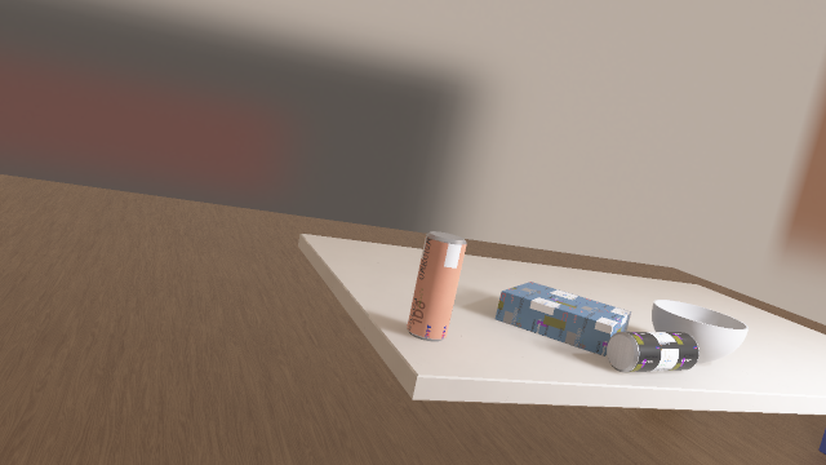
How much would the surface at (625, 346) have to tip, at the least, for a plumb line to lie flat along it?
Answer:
1°
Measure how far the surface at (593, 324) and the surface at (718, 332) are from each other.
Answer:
180 millimeters
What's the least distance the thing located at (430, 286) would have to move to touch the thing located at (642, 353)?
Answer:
219 millimeters
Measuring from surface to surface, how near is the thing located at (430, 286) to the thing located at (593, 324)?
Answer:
153 millimeters
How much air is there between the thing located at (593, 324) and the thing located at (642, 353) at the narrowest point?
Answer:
19 millimeters
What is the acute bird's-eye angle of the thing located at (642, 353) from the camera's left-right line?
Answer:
30°
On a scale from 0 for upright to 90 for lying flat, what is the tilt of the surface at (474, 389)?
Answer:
0°
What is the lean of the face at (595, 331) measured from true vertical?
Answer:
0°
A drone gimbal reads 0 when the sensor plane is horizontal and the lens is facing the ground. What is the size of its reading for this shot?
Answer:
81°
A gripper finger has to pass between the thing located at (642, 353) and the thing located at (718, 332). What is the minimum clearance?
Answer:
12 millimeters
